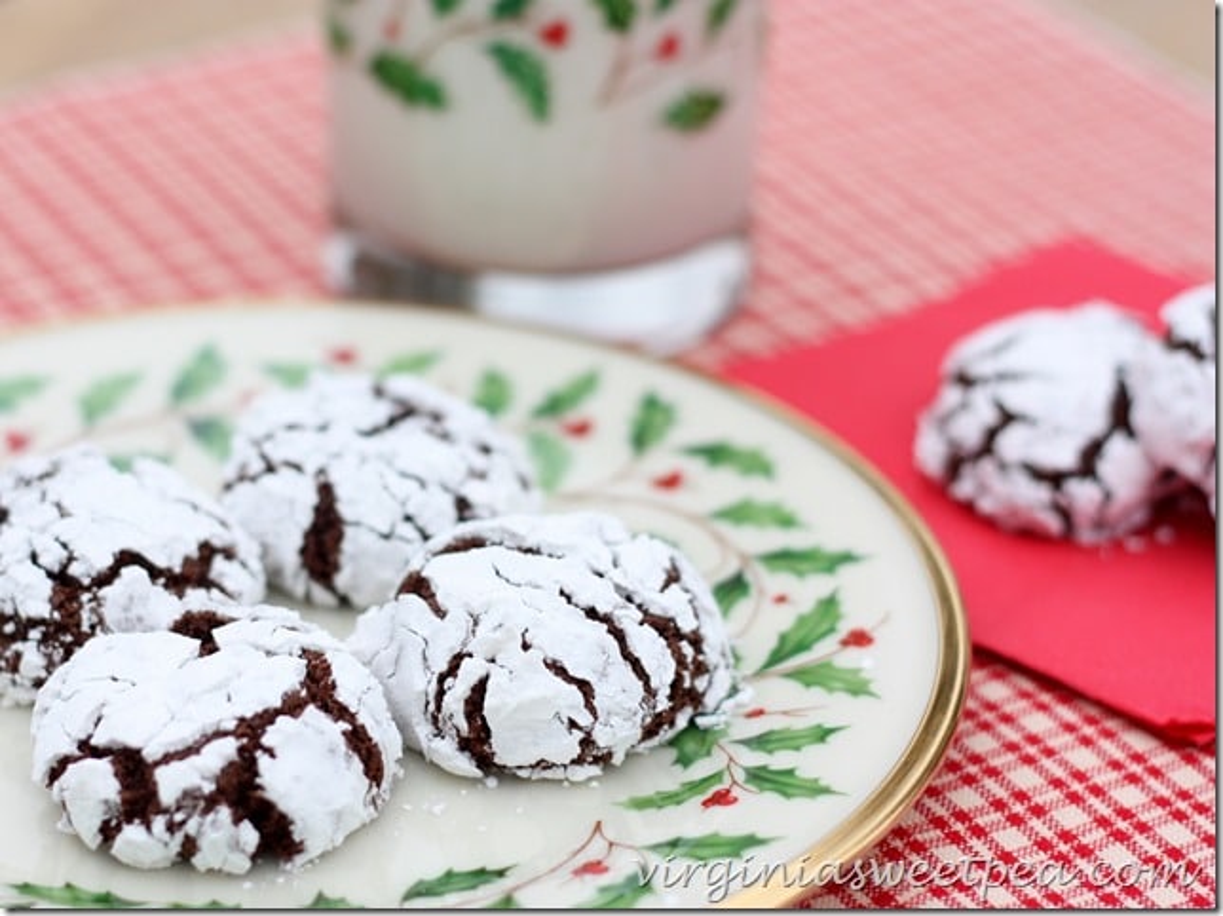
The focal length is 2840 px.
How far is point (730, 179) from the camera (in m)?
0.561
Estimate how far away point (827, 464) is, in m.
0.486
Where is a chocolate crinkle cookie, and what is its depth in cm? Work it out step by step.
Pixel: (547, 647)
Edge pixels: (357, 654), (726, 639)
Size in the image = √((726 - 357)² + (654 - 639)²) = 369 px
Real size ≈ 5.4 cm
Depth = focal length × real size / size in the image = 2840 × 5.4 / 369 = 41.6 cm
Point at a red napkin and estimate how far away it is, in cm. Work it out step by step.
Pixel: (1018, 576)
Edge pixels: (893, 322), (1208, 740)
Size in the image = √((1208 - 893)² + (740 - 322)²) = 523 px
Real size ≈ 9.0 cm
Depth = focal length × real size / size in the image = 2840 × 9.0 / 523 = 48.9 cm
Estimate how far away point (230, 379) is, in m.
0.518
